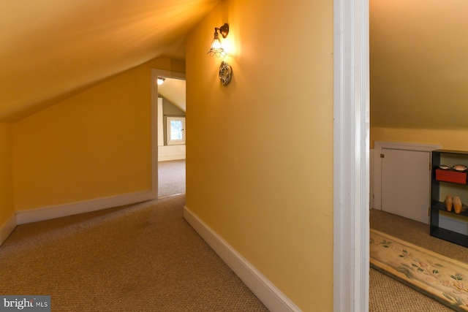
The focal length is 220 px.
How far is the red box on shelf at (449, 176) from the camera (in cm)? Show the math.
Opposite edges: (435, 173), (467, 178)
True size across the view ≈ 32.0 cm
Size in pixels = √((467 - 435)² + (178 - 173)²) = 32 px
Depth = focal length × true size / size in pixels = 220 × 32.0 / 32 = 220.0 cm
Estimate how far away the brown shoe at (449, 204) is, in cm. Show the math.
Opposite edges: (449, 195), (448, 211)
True size across the view ≈ 16.8 cm
Size in pixels = √((449 - 448)² + (211 - 195)²) = 16 px
Depth = focal length × true size / size in pixels = 220 × 16.8 / 16 = 231.0 cm
